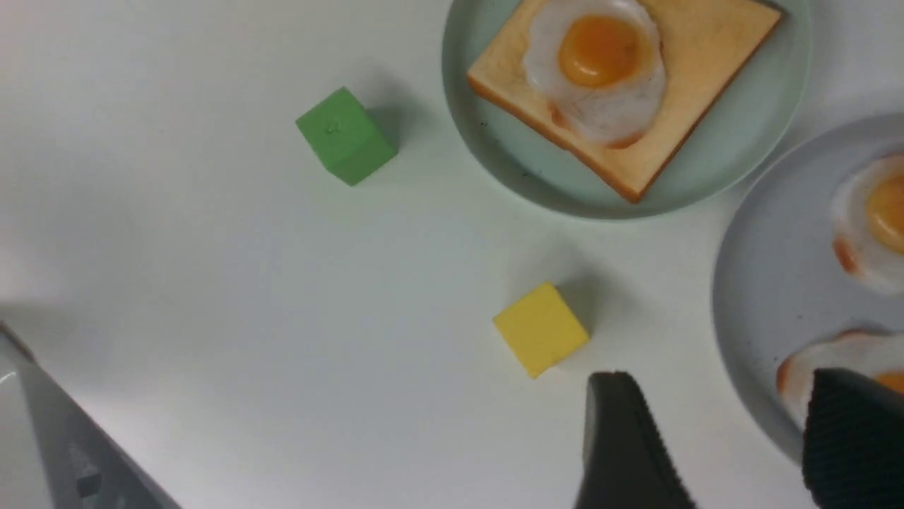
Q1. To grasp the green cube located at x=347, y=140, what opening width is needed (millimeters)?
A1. About 47 millimeters, judging by the image.

